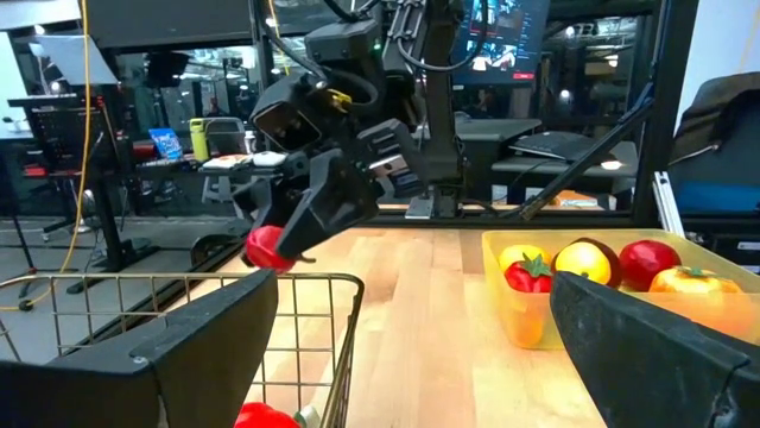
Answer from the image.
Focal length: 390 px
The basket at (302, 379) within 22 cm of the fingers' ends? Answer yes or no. no
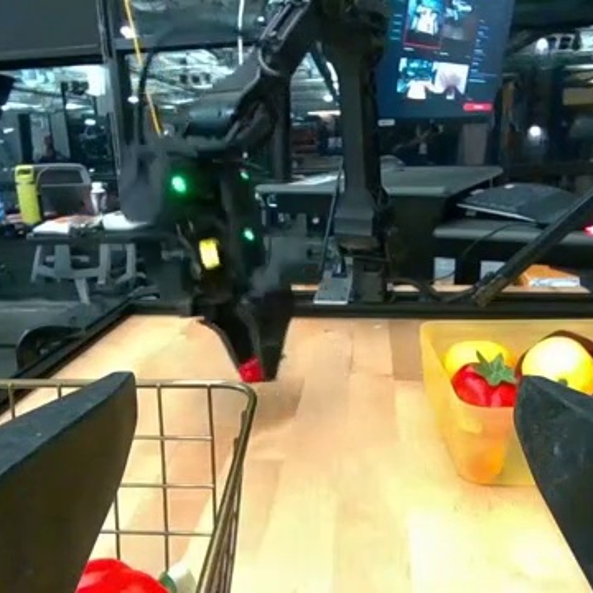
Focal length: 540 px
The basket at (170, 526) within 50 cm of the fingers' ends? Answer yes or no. yes
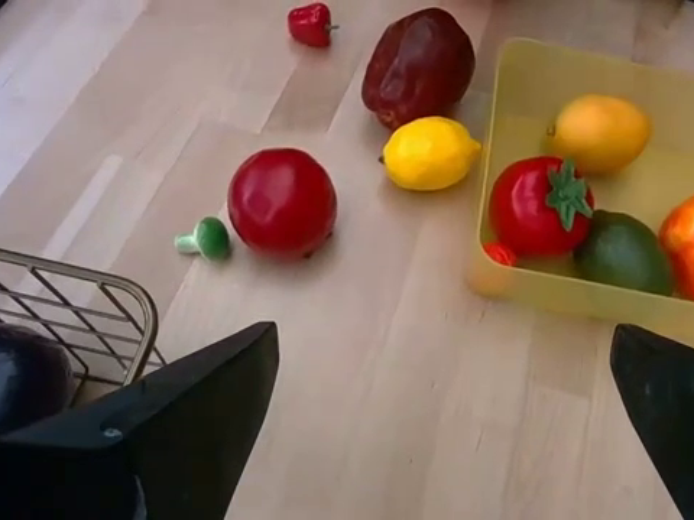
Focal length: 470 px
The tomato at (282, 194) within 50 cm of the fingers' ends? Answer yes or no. yes
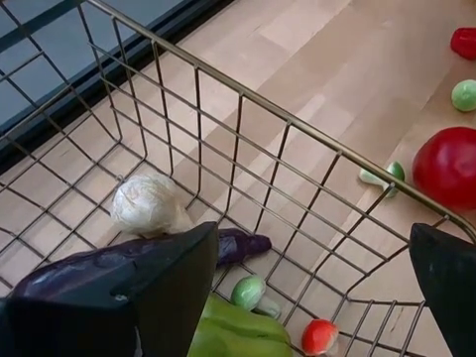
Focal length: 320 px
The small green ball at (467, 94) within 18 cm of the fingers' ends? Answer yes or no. no
